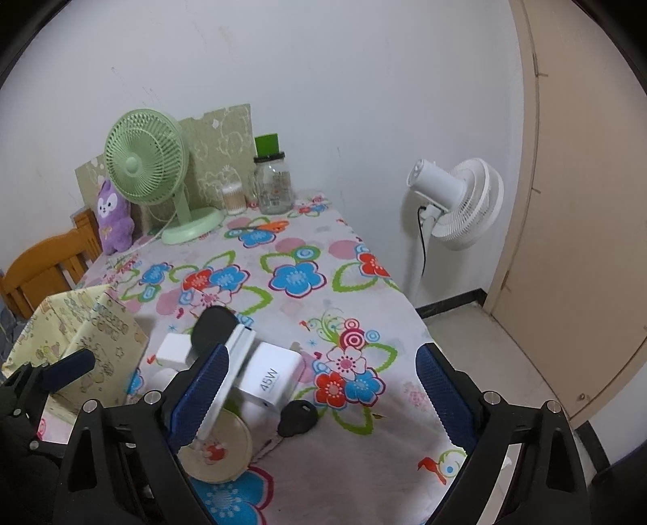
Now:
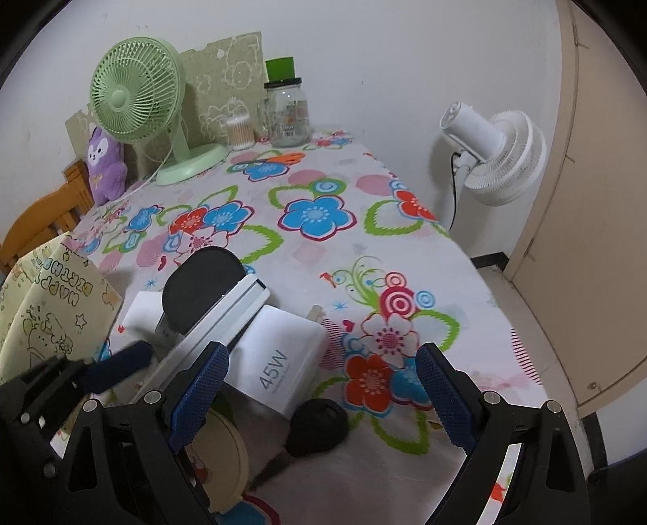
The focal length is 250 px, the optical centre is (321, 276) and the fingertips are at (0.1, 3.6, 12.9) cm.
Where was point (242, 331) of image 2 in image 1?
[246, 358]
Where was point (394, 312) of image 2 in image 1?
[349, 345]
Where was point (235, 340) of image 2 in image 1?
[242, 364]
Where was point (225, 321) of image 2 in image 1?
[234, 353]
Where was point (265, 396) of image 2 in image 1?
[264, 395]
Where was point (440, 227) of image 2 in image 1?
[391, 282]
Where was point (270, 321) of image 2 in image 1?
[265, 351]
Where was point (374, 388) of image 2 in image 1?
[334, 393]
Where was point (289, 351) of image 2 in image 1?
[279, 369]
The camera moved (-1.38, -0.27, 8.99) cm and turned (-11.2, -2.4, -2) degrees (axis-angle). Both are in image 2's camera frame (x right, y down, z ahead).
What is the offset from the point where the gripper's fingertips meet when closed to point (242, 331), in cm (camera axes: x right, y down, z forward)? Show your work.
In image 1: (246, 358)
Lens distortion: too large to triangulate
Estimated depth ≈ 14.1 cm
Right of the camera ≈ -4.7 cm
Down from the camera ≈ 3.3 cm
From the fingertips = (right, down, depth) - fingertips = (-4.7, 3.3, 14.1) - (0.1, 3.6, 12.9) = (-4.8, -0.3, 1.2) cm
Between the fingers? maybe
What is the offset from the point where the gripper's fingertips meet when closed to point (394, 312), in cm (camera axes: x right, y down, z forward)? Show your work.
In image 1: (349, 345)
Lens distortion: small
With the camera's turn undone = (349, 345) rotated by (11.2, 2.4, 2) degrees = (357, 296)
Disparity in x = 357 - 394 = -37 px
Pixels from centre = 357 - 321 = 36 px
Depth = (focal length × move right - pixels from centre × move ahead) / disparity = (250 × (-1.38) - 36 × 8.99) / (-37) = (-345 - 323.64) / (-37) = -668.64 / (-37) = 18.1 cm
Right of the camera = (x - centre x) × depth / focal length = (394 - 321) × 18.1 / 250 = 5.3 cm
Down from the camera = (y - centre y) × depth / focal length = (312 - 276) × 18.1 / 250 = 2.6 cm
From the fingertips = (right, down, depth) - fingertips = (5.3, 2.6, 18.1) - (0.1, 3.6, 12.9) = (5.2, -1.0, 5.2) cm
Between the fingers? no
